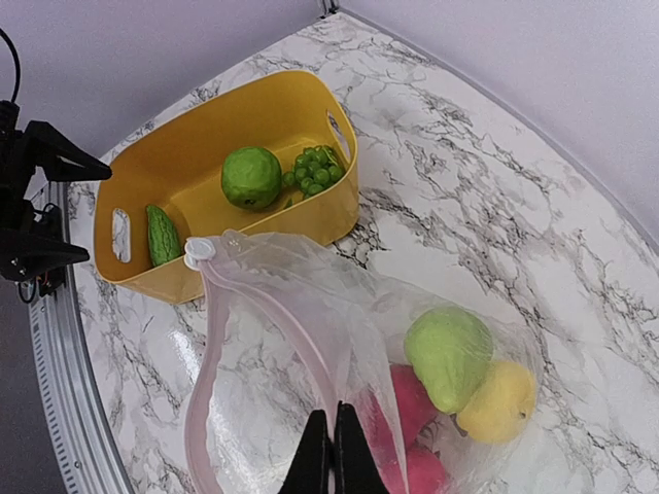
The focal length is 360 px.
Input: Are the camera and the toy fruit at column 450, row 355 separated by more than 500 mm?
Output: no
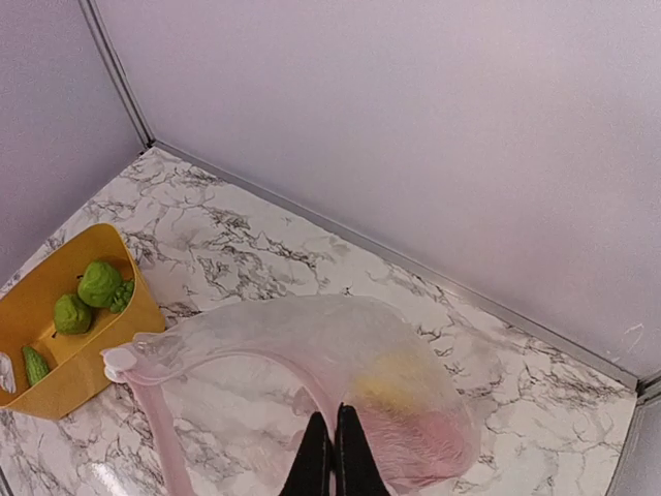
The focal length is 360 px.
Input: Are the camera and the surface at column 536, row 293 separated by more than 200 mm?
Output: yes
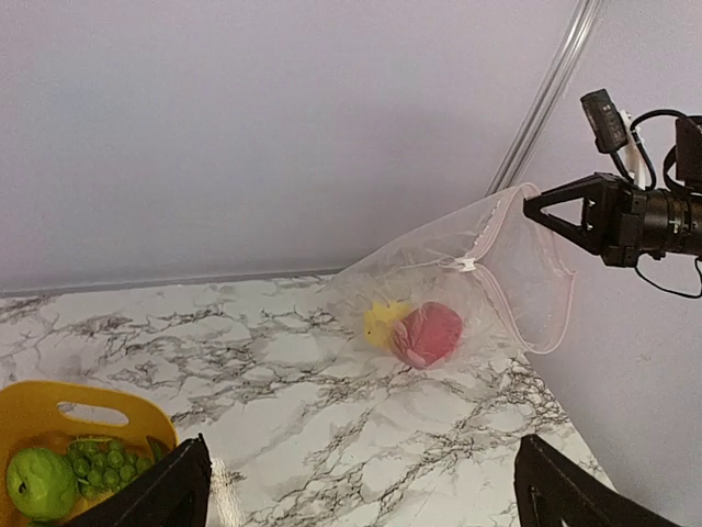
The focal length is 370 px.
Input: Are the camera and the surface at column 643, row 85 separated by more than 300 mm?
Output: yes
